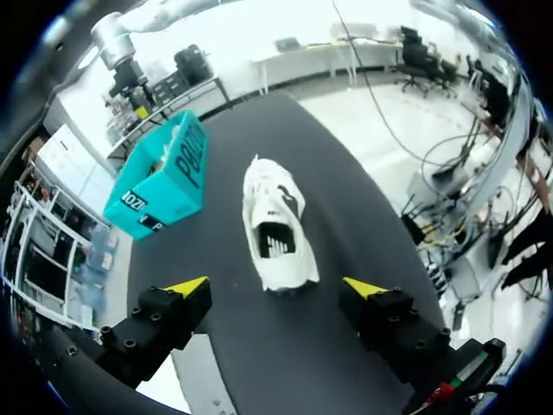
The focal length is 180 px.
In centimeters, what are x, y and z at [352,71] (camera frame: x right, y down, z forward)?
(129.2, -241.6, 224.1)

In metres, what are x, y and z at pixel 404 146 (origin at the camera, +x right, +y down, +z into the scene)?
(1.197, -0.613, 1.320)

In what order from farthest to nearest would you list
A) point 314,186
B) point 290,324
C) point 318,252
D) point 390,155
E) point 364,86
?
point 364,86 → point 390,155 → point 314,186 → point 318,252 → point 290,324

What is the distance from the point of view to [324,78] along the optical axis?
8.424ft

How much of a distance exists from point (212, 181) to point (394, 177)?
1.29 m

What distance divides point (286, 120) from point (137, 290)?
701 mm

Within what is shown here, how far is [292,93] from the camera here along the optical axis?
2420mm

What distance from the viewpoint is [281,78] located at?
2.45 m

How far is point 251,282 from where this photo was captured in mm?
306

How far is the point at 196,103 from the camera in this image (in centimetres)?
241.3

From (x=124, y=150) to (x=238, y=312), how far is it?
3716 millimetres

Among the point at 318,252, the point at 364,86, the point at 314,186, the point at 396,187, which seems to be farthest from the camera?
the point at 364,86

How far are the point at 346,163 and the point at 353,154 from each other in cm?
120.1

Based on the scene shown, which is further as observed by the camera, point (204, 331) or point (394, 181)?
point (394, 181)

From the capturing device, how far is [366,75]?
7.792 feet

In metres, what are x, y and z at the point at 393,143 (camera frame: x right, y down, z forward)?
(1.096, -0.648, 1.371)

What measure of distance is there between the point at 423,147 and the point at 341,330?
1863mm

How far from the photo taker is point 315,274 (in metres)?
0.27

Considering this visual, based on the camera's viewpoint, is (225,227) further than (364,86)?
No

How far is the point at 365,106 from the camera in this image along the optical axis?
70.80 inches

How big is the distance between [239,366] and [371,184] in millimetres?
432

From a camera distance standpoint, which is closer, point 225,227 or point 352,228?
point 352,228

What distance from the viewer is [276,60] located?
2156mm
